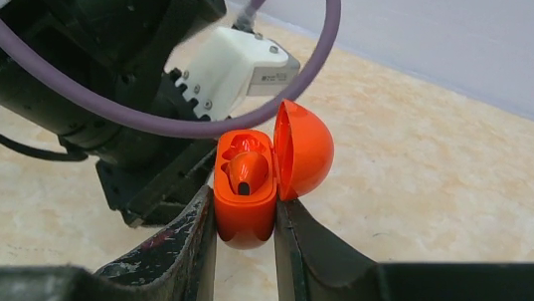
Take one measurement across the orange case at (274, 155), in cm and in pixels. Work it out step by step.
Actual span ≈ 4.8 cm
Edge pixels: (215, 219), (314, 113)
Apparent span = √((314 − 215)² + (219 − 113)²) = 145 px
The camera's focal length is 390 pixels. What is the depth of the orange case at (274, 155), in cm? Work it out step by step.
Depth = focal length × actual span / apparent span = 390 × 4.8 / 145 = 12.9 cm
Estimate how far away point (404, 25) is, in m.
0.618
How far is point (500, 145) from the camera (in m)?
0.501
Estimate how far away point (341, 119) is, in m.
0.516
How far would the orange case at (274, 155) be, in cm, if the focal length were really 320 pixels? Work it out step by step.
Depth = focal length × actual span / apparent span = 320 × 4.8 / 145 = 10.6 cm
